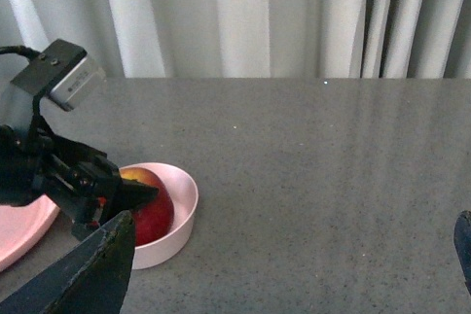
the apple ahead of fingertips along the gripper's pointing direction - 20 centimeters
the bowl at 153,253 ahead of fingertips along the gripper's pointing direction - 17 centimeters
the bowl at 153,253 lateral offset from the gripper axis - 11 centimeters left
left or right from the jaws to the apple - left
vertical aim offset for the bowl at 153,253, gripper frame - 20 centimeters down
